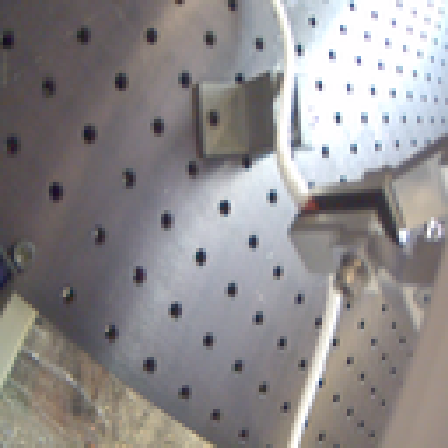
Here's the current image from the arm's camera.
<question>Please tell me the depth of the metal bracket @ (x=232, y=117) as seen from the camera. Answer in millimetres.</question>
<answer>Approximately 195mm.</answer>
